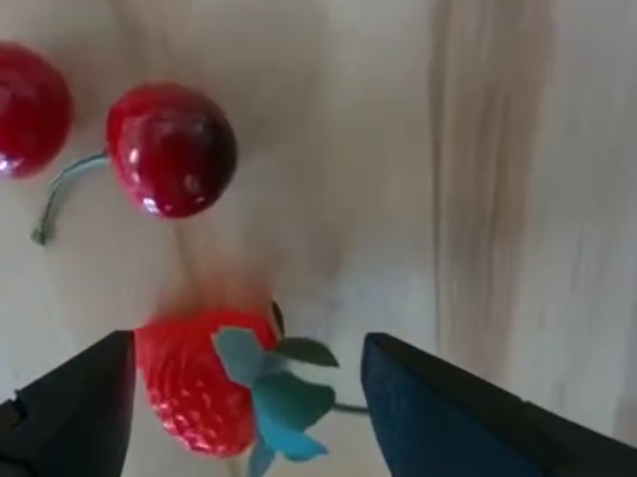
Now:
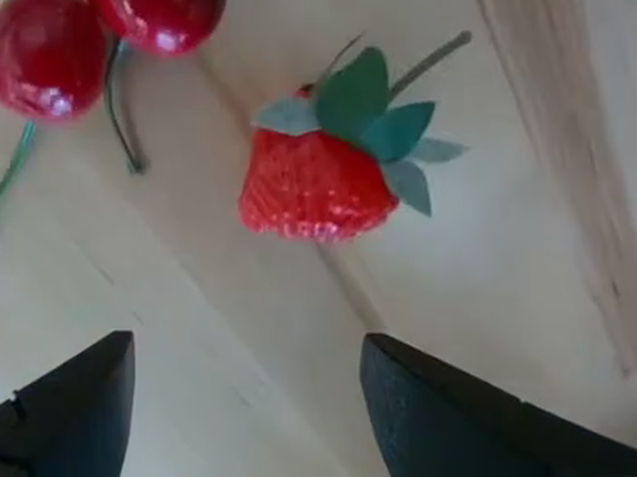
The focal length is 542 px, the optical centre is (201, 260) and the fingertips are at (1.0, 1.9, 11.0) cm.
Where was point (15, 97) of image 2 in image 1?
out of view
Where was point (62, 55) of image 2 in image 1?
[17, 125]
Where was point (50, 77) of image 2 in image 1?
out of view
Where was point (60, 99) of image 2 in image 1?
[3, 162]
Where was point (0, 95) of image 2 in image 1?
out of view
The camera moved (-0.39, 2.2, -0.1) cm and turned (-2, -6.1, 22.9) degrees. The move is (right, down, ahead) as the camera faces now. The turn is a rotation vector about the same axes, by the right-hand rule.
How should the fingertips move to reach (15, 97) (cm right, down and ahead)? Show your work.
In image 1: out of view, so can't triangulate
Depth by eye ~ 9.8 cm
Right of the camera = (x - centre x) * depth / focal length = (15 - 201) * 9.8 / 542 = -3.4 cm
Down from the camera = (y - centre y) * depth / focal length = (97 - 260) * 9.8 / 542 = -2.9 cm
Offset = (right, down, depth) - fingertips = (-3.4, -2.9, 9.8) - (1.0, 1.9, 11.0) = (-4.4, -4.8, -1.2) cm
Between the fingers? no
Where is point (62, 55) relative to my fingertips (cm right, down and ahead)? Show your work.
In image 1: (17, 125)
Lens distortion: small
With the camera's turn undone = (17, 125) rotated by (2, 6.1, -22.9) degrees = (37, 179)
Shift in y = 179 - 55 = 124 px
Pixels from centre = 179 - 260 = -81 px
Depth = (focal length * move down - pixels from centre * move ahead) / shift = (542 * 2.2 - (-81) * (-0.1)) / 124 = (1192.4 - 8.1) / 124 = 1184.3 / 124 = 9.6 cm
Right of the camera = (x - centre x) * depth / focal length = (62 - 201) * 9.6 / 542 = -2.5 cm
Down from the camera = (y - centre y) * depth / focal length = (55 - 260) * 9.6 / 542 = -3.6 cm
Offset = (right, down, depth) - fingertips = (-2.5, -3.6, 9.6) - (1.0, 1.9, 11.0) = (-3.5, -5.5, -1.4) cm
Between the fingers? no
